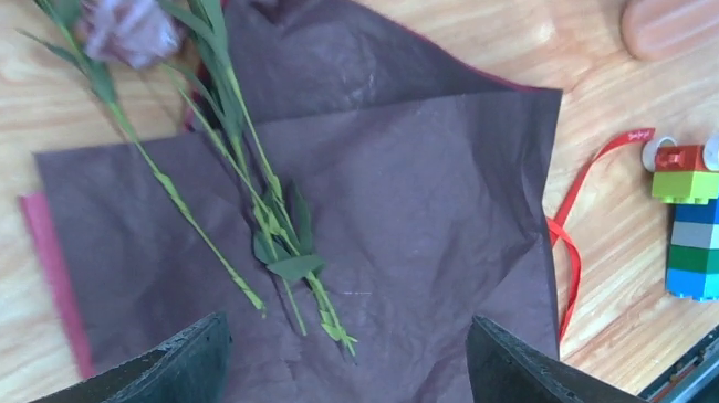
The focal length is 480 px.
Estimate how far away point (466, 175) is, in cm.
28.0
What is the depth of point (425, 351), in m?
0.302
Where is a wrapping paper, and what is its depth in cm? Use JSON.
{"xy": [407, 140], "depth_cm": 26.9}
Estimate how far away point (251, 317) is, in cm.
26.2
